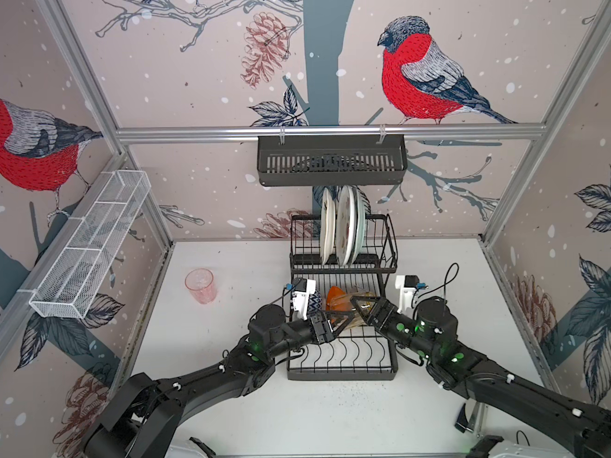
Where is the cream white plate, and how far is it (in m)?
(327, 211), 0.762 m
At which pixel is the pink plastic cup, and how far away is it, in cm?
(202, 282), 103.1 cm
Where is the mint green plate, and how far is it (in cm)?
(354, 206), 76.7 cm
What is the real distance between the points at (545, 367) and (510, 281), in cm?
29.9
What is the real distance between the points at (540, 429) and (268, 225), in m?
0.977
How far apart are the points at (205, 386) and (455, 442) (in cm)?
62.3
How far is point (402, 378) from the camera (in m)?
0.906
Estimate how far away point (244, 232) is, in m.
1.258
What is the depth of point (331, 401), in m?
0.868
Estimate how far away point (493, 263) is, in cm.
121.8
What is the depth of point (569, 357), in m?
0.886
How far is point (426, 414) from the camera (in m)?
0.841
